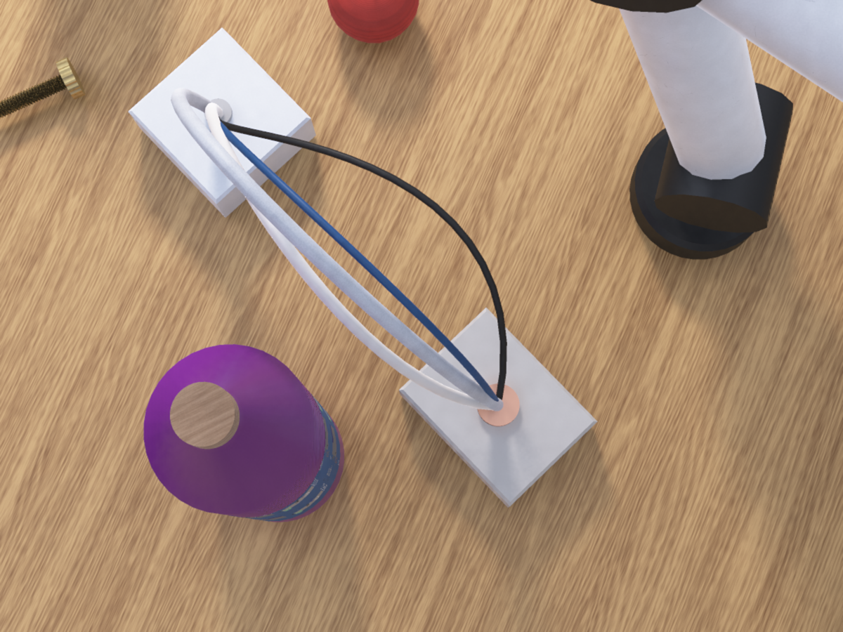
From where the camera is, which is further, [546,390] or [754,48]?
[754,48]

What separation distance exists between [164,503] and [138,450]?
41 millimetres

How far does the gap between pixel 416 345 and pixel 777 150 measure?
0.269 metres

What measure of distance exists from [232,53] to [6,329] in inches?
9.73

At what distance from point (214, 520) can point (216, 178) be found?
23.1 centimetres

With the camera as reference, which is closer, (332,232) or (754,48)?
(332,232)

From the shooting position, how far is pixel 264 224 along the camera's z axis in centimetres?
75.6

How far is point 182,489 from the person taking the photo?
0.703m

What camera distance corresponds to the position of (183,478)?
2.278 feet

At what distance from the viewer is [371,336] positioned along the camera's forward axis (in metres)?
0.785

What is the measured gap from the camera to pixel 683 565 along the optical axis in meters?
0.933

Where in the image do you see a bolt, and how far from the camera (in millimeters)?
(45, 89), 976 millimeters

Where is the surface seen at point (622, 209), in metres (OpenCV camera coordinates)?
(0.140, -0.074, 0.973)

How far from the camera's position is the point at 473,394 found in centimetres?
84.0

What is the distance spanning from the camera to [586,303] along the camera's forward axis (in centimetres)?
96.3

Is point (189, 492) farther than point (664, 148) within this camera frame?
No

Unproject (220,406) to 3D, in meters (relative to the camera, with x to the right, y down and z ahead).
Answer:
(-0.093, 0.042, 0.642)

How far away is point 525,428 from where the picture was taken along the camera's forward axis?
916 millimetres
